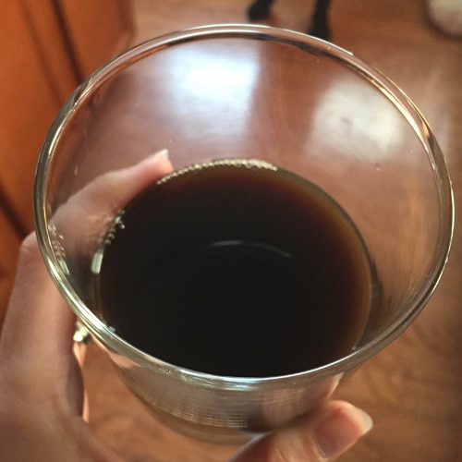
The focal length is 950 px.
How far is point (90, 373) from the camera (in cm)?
25.7
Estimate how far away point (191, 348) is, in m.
0.214
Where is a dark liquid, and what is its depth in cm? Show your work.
Position in the image: (237, 273)
Edge pixels: (98, 258), (370, 285)
Size in the image = √((370 - 98)² + (285 - 258)²) = 273 px
Actual size ≈ 6.5 cm
Distance = focal length · actual size / size in the image = 950 · 6.5 / 273 = 22.6 cm
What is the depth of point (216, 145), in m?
0.248
